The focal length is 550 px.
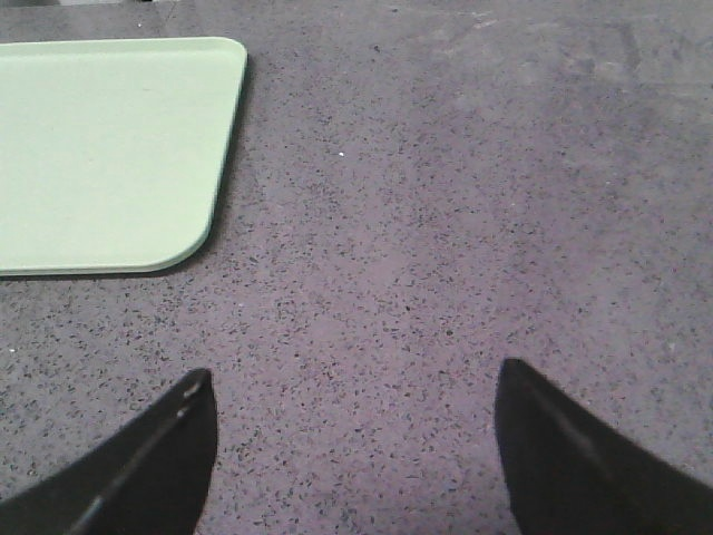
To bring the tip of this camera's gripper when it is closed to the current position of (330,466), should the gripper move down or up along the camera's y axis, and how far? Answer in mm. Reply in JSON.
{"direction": "down", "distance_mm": 64}

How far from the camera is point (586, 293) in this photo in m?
0.31

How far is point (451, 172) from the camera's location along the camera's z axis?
380 millimetres

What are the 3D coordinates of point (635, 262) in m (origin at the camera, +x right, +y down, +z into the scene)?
(0.164, 0.005, 0.321)

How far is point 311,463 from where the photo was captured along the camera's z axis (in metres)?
0.25

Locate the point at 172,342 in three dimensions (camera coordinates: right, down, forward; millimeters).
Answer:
(-97, 47, 296)

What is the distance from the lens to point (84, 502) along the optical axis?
6.8 cm

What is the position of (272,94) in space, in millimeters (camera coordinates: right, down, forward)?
(-66, -132, 452)

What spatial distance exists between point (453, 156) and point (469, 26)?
0.20 m

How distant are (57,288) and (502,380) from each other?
0.29 meters

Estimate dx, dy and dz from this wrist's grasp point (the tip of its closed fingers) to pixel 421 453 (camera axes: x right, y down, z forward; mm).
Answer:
(28, 59, 135)

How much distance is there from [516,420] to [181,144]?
0.36 meters

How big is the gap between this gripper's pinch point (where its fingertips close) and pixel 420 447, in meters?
0.15

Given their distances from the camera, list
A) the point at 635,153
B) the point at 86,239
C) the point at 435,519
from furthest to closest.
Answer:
the point at 635,153, the point at 86,239, the point at 435,519

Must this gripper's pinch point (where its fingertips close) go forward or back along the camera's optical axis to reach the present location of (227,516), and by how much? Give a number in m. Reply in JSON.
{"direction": "forward", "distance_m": 0.120}

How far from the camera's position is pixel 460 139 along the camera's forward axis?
40.3cm

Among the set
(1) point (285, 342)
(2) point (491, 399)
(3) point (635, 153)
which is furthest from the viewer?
(3) point (635, 153)

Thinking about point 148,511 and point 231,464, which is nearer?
point 148,511

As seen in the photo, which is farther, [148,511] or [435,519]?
[435,519]

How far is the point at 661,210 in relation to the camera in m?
0.35

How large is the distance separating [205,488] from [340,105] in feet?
1.23

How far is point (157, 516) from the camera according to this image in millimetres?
82

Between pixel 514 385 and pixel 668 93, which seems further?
pixel 668 93

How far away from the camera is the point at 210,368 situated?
0.932 feet

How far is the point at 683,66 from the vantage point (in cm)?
45.6

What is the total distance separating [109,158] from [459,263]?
0.26 meters

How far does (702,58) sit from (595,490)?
20.00 inches
